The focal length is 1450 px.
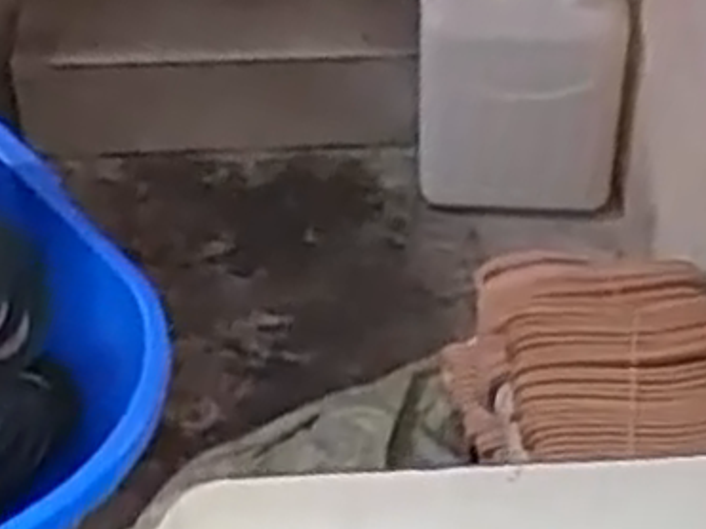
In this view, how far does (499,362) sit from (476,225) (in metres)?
0.590

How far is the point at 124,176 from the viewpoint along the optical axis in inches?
81.31

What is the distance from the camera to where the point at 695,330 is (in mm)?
1388

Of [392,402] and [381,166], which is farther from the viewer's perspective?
[381,166]

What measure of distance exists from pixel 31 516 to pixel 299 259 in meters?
1.234

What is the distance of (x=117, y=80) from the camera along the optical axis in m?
2.039

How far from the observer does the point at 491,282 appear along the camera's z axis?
1575mm

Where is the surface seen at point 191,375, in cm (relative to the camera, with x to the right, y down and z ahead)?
(-20.4, 14.0, 184.3)

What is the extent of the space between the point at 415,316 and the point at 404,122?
0.385 m

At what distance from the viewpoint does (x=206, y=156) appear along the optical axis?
2142 mm

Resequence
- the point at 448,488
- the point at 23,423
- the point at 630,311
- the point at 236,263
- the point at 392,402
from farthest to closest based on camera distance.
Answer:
the point at 236,263 > the point at 392,402 > the point at 630,311 > the point at 23,423 > the point at 448,488

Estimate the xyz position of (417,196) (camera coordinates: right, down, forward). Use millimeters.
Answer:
(92, -96, 2057)

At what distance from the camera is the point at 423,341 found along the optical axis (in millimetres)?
1758

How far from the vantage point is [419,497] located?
0.685 meters

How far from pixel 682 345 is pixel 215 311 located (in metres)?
0.730

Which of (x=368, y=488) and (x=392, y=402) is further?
(x=392, y=402)

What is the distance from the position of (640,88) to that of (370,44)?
0.428 metres

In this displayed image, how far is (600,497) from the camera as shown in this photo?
677mm

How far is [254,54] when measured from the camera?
207.4cm

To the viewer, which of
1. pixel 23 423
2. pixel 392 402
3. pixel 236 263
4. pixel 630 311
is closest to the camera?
pixel 23 423

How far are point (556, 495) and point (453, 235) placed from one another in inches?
52.85

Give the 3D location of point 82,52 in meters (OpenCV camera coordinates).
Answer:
(-0.370, -0.291, 2.005)
